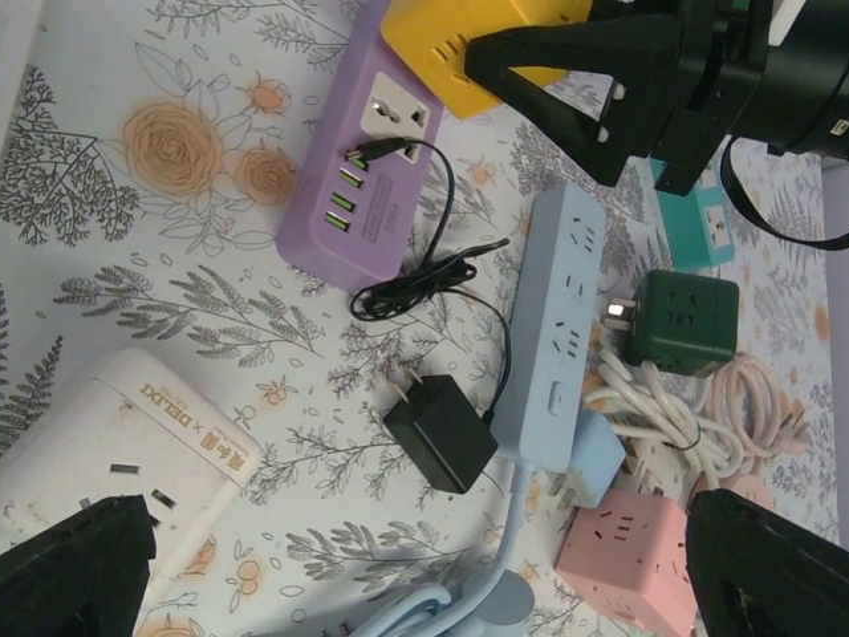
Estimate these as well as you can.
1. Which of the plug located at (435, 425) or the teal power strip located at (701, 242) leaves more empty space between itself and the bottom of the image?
the teal power strip
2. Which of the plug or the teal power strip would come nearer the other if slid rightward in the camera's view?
the plug
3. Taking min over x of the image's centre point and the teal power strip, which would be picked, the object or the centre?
the centre
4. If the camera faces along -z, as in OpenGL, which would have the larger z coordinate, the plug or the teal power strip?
the plug
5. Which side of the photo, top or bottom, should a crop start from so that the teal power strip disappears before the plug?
top
